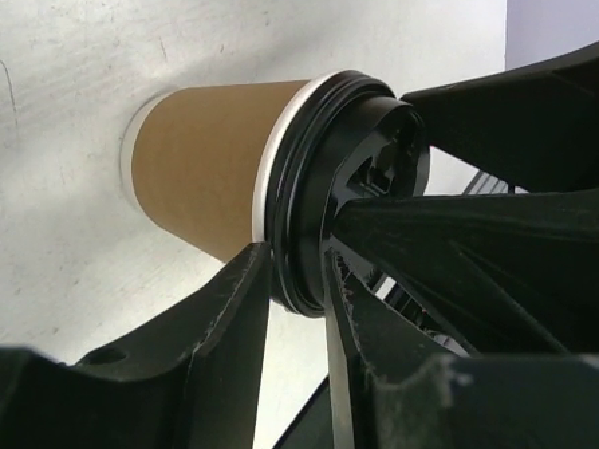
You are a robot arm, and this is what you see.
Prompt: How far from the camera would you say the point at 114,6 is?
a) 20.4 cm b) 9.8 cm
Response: a)

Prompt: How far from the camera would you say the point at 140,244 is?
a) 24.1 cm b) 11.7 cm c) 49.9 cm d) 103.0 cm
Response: a)

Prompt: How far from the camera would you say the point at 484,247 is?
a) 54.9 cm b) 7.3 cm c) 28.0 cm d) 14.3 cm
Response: d)

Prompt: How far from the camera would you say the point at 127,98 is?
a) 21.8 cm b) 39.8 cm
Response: a)

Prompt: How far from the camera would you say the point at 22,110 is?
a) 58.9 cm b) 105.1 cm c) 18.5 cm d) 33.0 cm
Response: c)

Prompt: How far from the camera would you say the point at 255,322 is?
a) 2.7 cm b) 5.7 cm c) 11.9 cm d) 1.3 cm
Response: c)

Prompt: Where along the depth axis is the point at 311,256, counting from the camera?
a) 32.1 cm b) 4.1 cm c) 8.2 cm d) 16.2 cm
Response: d)

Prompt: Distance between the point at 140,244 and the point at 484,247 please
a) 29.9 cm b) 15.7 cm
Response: b)

